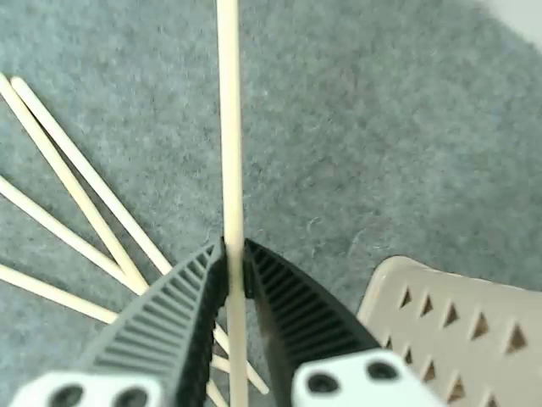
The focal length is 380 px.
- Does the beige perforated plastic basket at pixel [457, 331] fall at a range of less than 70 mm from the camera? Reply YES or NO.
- NO
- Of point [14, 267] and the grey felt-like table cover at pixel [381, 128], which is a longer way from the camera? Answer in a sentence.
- Looking at point [14, 267] and the grey felt-like table cover at pixel [381, 128], the one further back is the grey felt-like table cover at pixel [381, 128].
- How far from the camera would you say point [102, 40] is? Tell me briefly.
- Point [102, 40] lies at roughly 184 mm from the camera.
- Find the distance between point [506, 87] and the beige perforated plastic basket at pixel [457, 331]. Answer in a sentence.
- Measured point to point, point [506, 87] and the beige perforated plastic basket at pixel [457, 331] are 176 mm apart.
